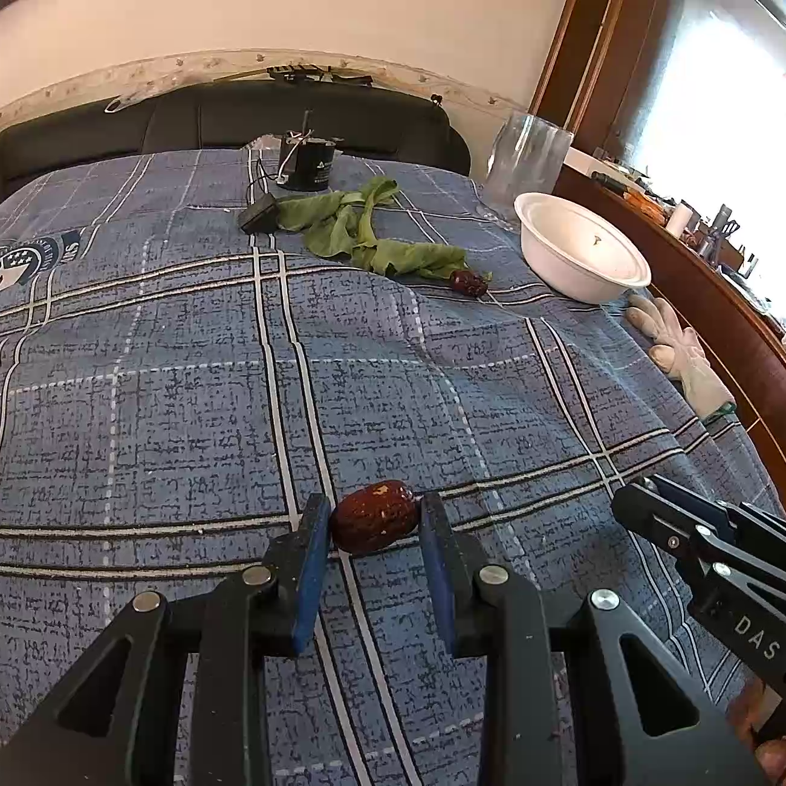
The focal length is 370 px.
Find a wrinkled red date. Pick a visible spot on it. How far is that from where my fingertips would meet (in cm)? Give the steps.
Where the fingertips would meet: pixel (374, 504), depth ≈ 13.1 cm
Wrinkled red date: pixel (378, 514), depth ≈ 10.9 cm
Ahead = object depth - fingertip depth = 10.9 - 13.1 = -2.2 cm
Right of the fingertips ≈ 0.1 cm
Down from the fingertips ≈ -0.3 cm
Total distance = sqrt(ahead^2 + right^2 + down^2) = sqrt((-2.2)^2 + 0.1^2 + (-0.3)^2) = 2.2 cm
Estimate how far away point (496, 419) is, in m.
0.172
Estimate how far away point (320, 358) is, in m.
0.168
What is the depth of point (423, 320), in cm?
19.7
